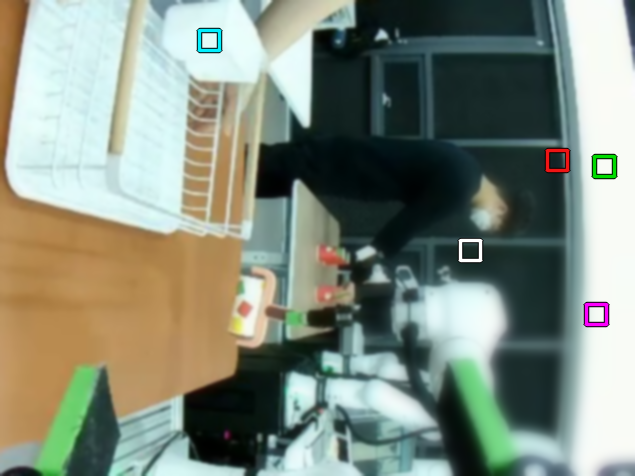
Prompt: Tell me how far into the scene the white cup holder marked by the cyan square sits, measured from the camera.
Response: 0.83 metres, roughly.

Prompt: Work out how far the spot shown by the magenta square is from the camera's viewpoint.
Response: That's 3.55 metres.

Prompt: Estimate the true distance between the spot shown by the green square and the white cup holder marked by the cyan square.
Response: ~3.45 metres

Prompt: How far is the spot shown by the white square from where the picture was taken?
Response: It's 4.01 metres away.

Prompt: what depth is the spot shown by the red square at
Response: Somewhere near 3.93 metres.

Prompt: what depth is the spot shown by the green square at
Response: The camera is 3.60 metres from the spot shown by the green square.

